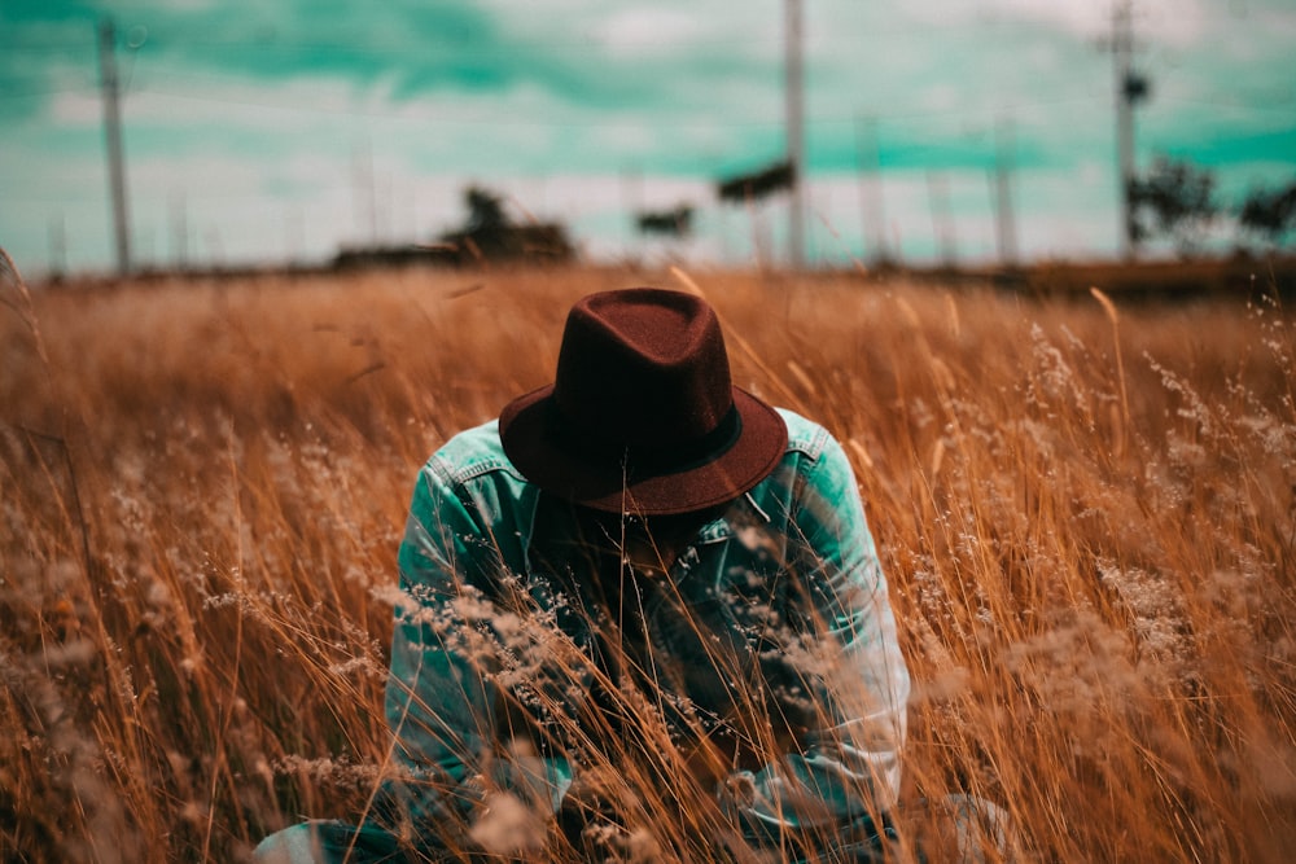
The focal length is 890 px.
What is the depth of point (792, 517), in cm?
98.3
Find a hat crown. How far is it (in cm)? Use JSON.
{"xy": [642, 369], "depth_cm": 88.2}
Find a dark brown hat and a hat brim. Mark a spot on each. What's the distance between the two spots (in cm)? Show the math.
Dark brown hat: pixel (642, 409), depth ≈ 89.5 cm
Hat brim: pixel (626, 478), depth ≈ 90.9 cm
Gap in the image plane ≈ 7.1 cm
Depth gap = 90.9 - 89.5 = 1.4 cm
Straight-line distance = √(gap in the image plane² + depth gap²) = √(7.1² + 1.4²) = 7.2 cm
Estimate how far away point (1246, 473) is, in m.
1.063
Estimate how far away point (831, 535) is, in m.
0.965
